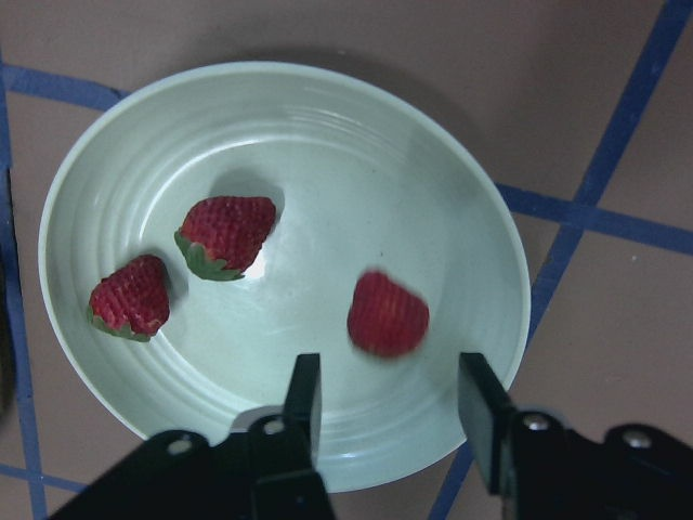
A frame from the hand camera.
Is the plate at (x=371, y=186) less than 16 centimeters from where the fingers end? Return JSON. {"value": true}
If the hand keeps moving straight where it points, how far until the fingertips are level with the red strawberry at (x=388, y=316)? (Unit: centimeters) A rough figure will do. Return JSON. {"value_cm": 5}
